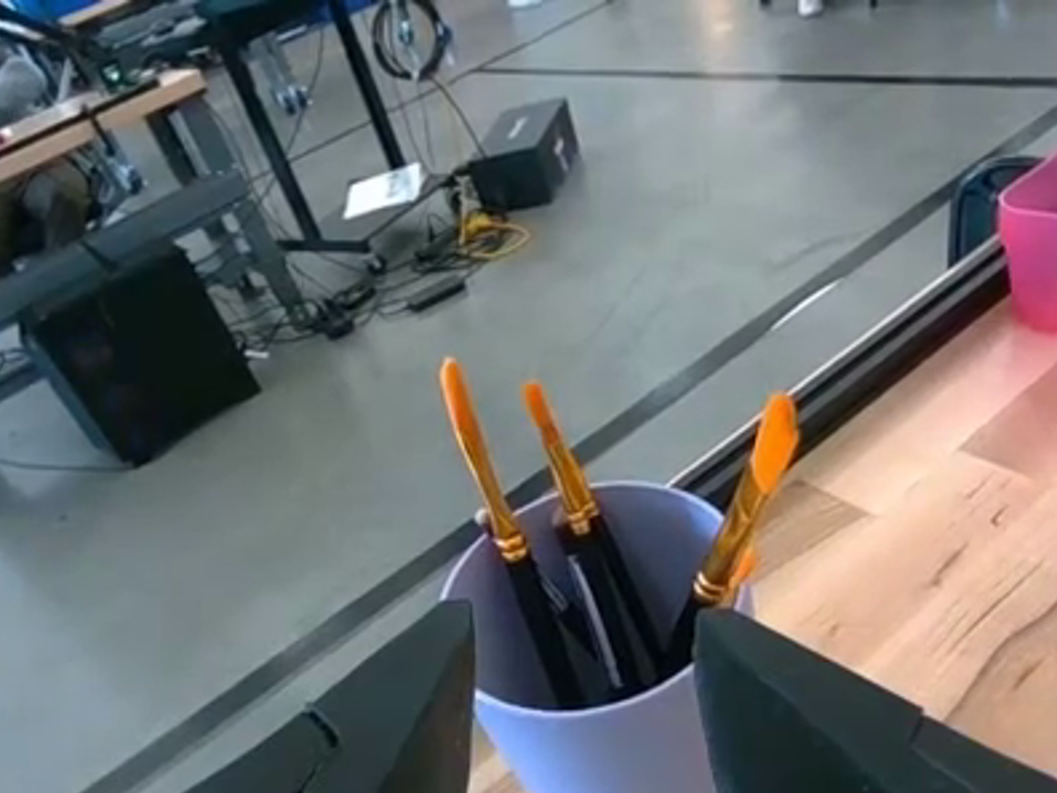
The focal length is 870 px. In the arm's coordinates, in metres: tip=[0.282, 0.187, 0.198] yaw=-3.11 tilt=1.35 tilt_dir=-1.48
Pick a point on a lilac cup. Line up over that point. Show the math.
Lilac cup: at (607, 722)
Going straight down, the gripper lands: below the image
Offset right in the image ~ -0.006 m
Offset up in the image ~ 0.047 m
Image right, in the arm's axes = (cos(yaw), sin(yaw)) = (cos(-3.11), sin(-3.11)) = (-1.000, -0.032)
Image up, in the arm's axes = (-sin(yaw), cos(yaw)) = (0.032, -1.000)
Move = offset right * image right + offset up * image up = -0.006 * (-1.000, -0.032) + 0.047 * (0.032, -1.000) = (0.008, -0.047) m
Goal = tip + move = (0.282, 0.187) + (0.008, -0.047) = (0.290, 0.140) m
Length of the move = sqrt(0.008**2 + (-0.047)**2) = 0.048 m
Lined up before the move (within 0.02 m)? 0.048 >= 0.02, so no
